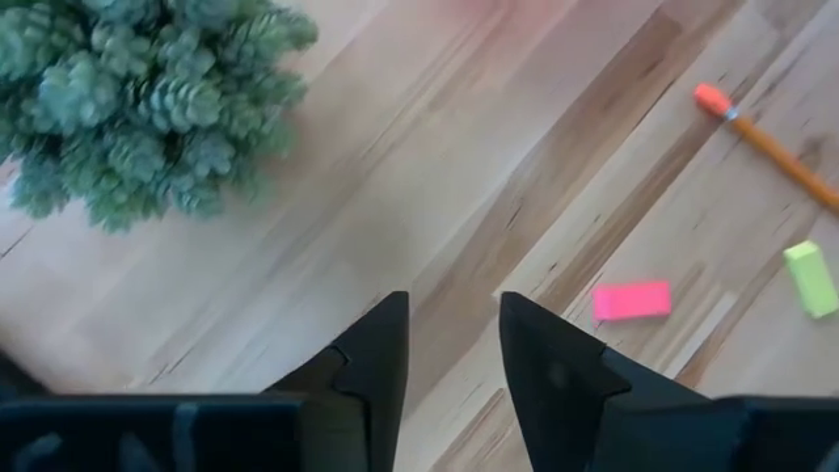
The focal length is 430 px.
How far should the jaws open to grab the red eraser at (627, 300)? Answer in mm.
23 millimetres

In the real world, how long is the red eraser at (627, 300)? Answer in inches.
2.1 inches

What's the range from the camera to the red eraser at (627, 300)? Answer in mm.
284 millimetres

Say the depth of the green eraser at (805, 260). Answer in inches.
11.5 inches

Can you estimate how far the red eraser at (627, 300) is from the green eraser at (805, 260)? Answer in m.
0.132 metres

